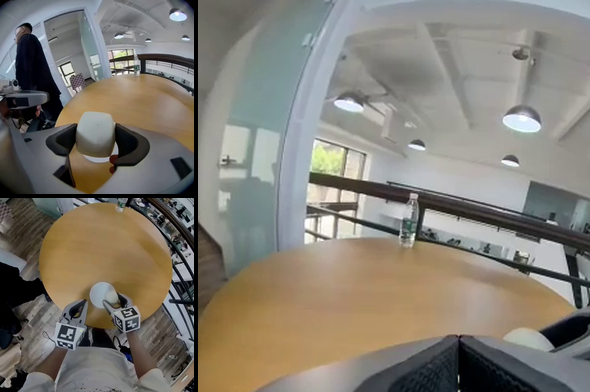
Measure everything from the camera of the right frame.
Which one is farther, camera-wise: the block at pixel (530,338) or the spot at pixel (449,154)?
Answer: The spot at pixel (449,154).
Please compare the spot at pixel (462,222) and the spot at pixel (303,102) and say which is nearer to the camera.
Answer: The spot at pixel (303,102).
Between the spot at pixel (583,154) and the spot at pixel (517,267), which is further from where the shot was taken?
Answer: The spot at pixel (583,154).
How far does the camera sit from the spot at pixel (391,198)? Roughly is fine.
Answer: Approximately 106 cm.
